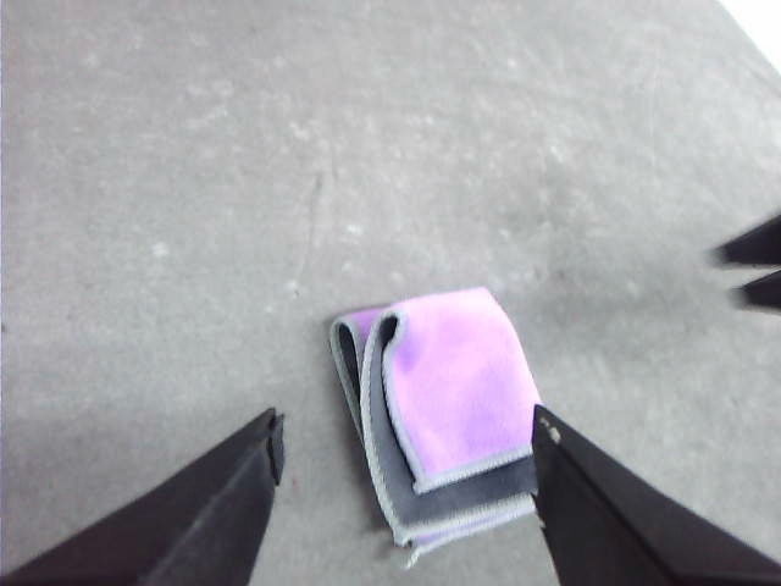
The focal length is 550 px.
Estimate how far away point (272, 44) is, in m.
0.454
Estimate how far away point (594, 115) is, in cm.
59.5
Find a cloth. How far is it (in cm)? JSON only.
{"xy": [441, 391], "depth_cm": 33.1}
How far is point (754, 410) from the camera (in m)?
0.453
